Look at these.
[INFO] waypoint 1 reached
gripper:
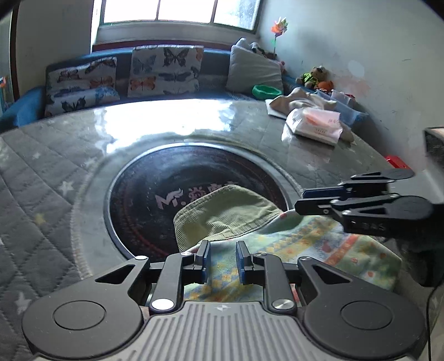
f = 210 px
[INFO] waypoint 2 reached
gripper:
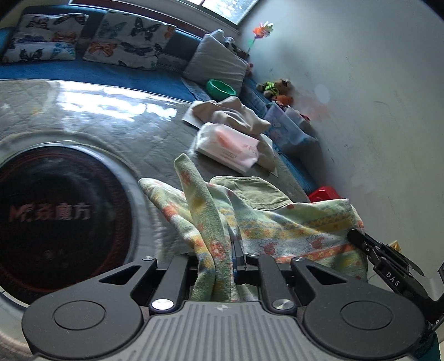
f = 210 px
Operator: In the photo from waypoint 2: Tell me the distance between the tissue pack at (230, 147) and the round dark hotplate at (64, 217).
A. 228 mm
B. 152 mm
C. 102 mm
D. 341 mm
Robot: D
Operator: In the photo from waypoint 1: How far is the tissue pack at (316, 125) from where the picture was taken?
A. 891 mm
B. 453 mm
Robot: B
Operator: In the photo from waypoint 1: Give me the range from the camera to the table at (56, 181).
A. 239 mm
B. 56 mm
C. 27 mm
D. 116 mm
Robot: A
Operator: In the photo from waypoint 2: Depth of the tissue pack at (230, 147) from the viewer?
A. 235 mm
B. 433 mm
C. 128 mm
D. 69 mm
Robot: B
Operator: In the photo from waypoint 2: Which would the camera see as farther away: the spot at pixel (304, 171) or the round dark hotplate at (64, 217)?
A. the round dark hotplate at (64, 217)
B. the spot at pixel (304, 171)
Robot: B
